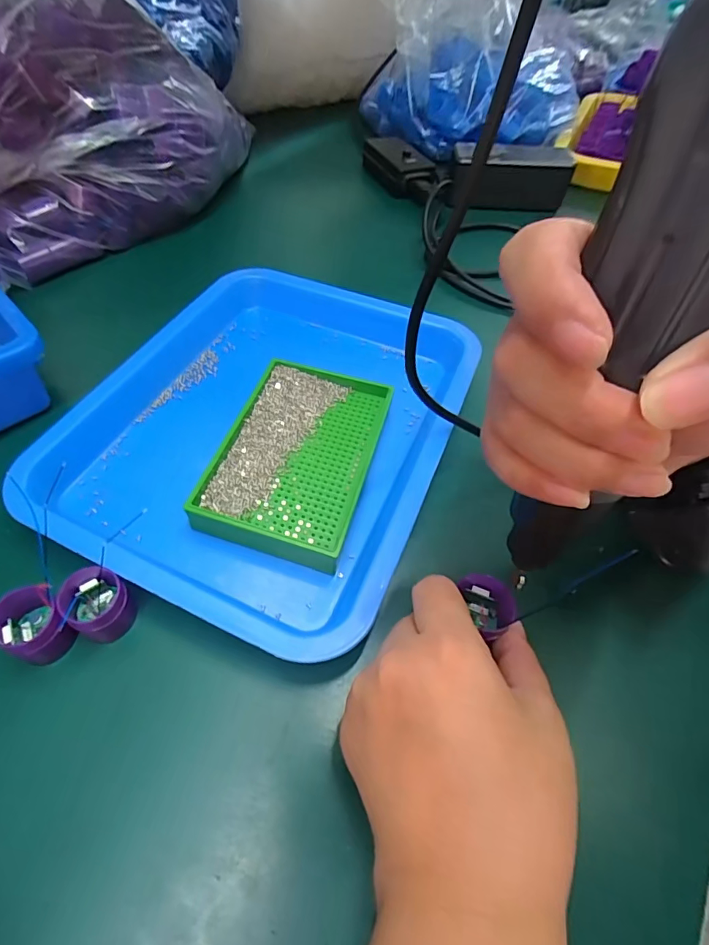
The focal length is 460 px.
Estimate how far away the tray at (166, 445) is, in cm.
31.3
